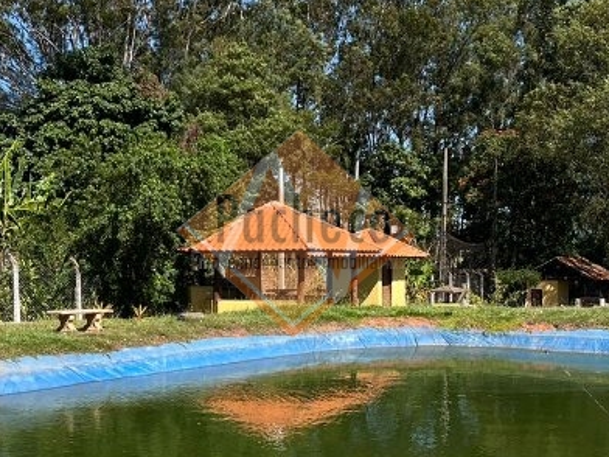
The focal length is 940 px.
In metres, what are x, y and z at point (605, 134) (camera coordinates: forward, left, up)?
(19.75, -6.32, 1.98)

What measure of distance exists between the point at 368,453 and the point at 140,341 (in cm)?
663

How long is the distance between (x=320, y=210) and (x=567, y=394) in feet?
37.1

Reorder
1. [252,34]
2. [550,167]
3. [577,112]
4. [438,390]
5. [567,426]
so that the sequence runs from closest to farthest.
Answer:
[567,426]
[438,390]
[577,112]
[550,167]
[252,34]

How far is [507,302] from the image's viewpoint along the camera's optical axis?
2237 cm

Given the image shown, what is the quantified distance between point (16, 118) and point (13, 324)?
8.92 meters

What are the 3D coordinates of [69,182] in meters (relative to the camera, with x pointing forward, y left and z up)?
(20.48, 5.16, 1.00)

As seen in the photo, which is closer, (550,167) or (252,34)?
(550,167)

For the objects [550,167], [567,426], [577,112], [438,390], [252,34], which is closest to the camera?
[567,426]

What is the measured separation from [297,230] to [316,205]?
2838 mm

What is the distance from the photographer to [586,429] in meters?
9.52

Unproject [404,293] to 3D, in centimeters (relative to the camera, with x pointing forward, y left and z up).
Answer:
(2132, -228, -147)

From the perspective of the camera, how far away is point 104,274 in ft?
61.0

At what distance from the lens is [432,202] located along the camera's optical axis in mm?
25254

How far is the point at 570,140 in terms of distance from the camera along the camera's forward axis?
65.9 ft

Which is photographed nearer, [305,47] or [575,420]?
[575,420]

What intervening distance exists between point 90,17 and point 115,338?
1330 centimetres

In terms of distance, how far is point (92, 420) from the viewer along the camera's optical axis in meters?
10.0

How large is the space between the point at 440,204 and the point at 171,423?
1640cm

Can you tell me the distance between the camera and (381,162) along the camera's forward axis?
25.3m

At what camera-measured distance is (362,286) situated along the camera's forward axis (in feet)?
68.7

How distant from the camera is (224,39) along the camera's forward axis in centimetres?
2653

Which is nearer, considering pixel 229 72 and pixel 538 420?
pixel 538 420
